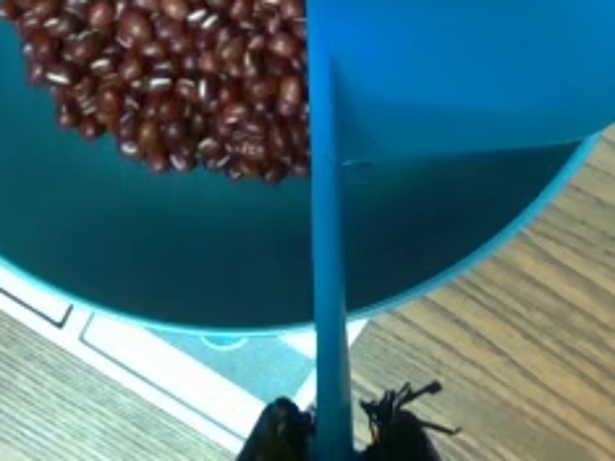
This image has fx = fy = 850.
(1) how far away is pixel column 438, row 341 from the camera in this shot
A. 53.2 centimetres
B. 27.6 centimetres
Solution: B
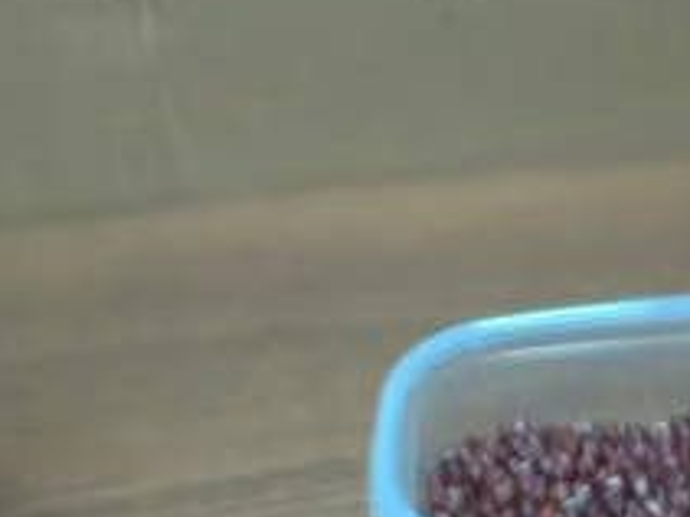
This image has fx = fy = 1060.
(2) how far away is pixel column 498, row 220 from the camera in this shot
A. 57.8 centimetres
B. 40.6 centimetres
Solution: A
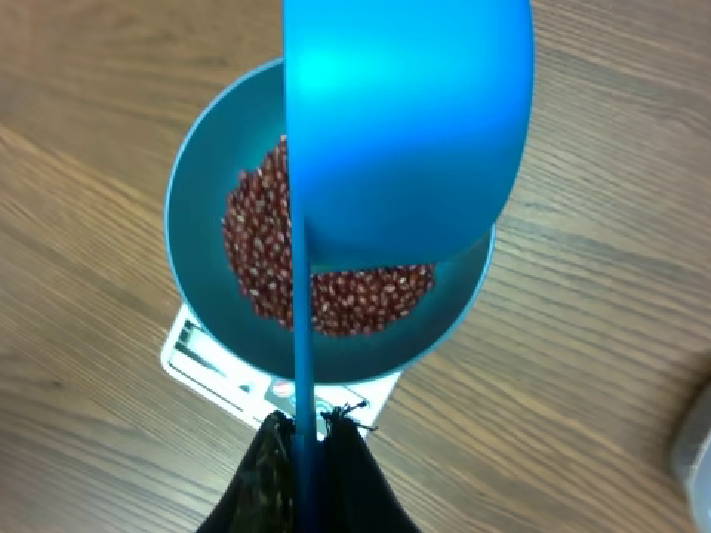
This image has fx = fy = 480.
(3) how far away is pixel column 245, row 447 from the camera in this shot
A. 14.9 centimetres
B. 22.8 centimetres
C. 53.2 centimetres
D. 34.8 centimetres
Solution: D
